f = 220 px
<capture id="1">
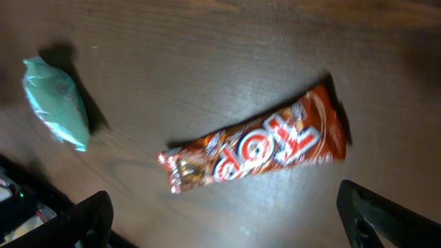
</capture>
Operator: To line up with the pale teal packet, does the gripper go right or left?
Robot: left
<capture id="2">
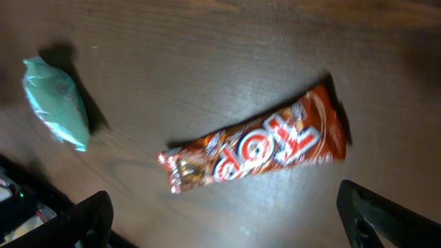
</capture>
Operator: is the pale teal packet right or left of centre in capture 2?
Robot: left
